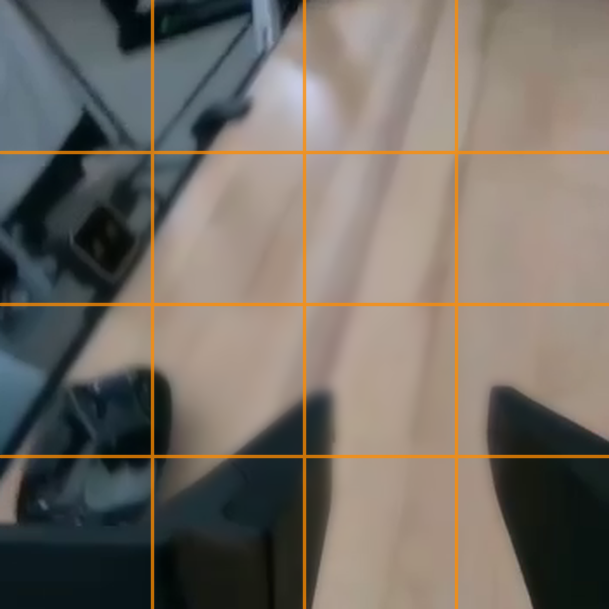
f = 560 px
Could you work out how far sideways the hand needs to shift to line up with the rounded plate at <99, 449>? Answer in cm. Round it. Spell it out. Left: twelve centimetres
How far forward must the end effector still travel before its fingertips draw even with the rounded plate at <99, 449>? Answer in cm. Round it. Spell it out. Twelve centimetres
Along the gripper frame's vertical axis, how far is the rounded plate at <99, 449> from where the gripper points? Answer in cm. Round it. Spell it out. Down: nine centimetres
